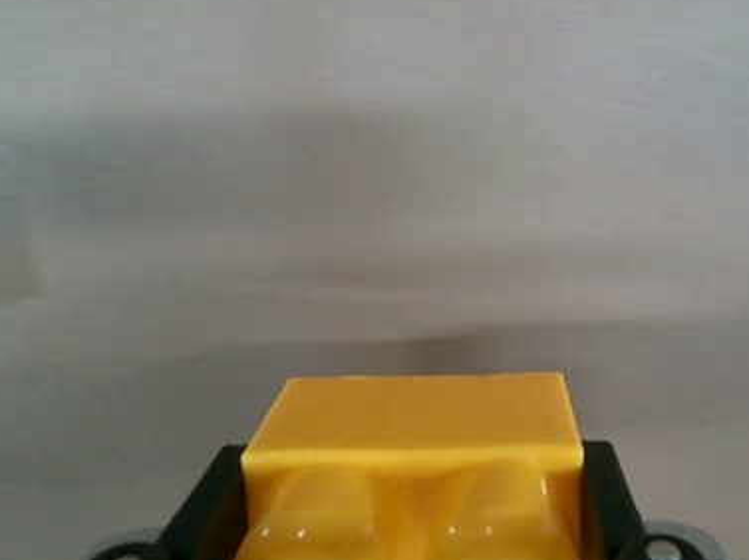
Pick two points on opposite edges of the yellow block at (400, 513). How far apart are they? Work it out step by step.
Real size ≈ 6.1 cm
Endpoints: (249, 513), (579, 513)
Size in pixels = 579 - 249 = 330 px
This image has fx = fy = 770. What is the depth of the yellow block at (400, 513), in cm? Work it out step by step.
Distance = focal length × real size / size in pixels = 770 × 6.1 / 330 = 14.2 cm
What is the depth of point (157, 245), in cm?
21.3
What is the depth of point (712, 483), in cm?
22.5
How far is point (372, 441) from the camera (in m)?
0.15
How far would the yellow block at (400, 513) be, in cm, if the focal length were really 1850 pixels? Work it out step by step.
Distance = focal length × real size / size in pixels = 1850 × 6.1 / 330 = 34.2 cm
